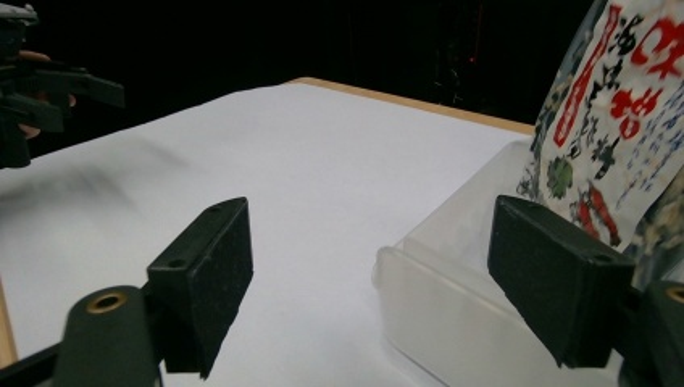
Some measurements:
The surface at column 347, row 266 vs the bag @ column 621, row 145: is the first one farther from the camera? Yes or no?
Yes
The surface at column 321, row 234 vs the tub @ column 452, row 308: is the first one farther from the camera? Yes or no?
Yes
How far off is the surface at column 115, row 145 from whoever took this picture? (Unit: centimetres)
50.6 cm, roughly.
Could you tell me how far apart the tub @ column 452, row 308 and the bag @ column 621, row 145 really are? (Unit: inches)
About 4.4 in.
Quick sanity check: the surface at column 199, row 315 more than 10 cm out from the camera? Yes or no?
No
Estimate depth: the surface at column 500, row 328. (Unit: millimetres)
I'd say 141 mm.
